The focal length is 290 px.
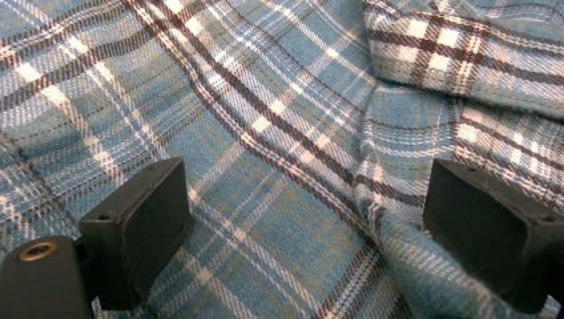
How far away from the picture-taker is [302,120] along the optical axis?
0.104 m

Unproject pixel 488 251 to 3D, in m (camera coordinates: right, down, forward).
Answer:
(0.044, 0.020, 0.061)

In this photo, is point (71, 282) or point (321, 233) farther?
point (321, 233)

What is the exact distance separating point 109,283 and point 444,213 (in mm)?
78

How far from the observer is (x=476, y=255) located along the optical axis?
2.52 inches

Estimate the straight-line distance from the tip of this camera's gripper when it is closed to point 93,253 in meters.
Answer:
0.075

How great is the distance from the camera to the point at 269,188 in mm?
95

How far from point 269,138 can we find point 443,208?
2.23 inches

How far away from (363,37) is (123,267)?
11.8cm

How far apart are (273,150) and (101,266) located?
0.195 ft

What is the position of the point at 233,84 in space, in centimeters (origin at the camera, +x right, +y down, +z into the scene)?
(-1.8, -2.8, 10.6)

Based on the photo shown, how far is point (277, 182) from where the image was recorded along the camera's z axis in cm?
9.6

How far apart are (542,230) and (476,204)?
0.043 feet

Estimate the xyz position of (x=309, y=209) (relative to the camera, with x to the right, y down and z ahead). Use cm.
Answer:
(0.9, 1.6, 9.2)

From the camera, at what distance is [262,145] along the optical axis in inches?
3.94

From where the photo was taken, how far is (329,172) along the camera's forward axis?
98mm

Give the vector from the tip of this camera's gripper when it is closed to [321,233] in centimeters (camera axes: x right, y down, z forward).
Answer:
(0.3, 1.5, -2.4)

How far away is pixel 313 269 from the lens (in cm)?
8.5

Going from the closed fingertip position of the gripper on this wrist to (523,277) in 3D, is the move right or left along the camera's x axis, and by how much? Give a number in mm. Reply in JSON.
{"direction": "right", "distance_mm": 37}

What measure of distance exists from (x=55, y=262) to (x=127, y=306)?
16 millimetres

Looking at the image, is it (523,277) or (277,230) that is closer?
(523,277)

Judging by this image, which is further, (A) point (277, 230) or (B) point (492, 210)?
(A) point (277, 230)

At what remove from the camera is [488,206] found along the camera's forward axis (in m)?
0.062

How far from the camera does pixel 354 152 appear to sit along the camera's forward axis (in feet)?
0.330
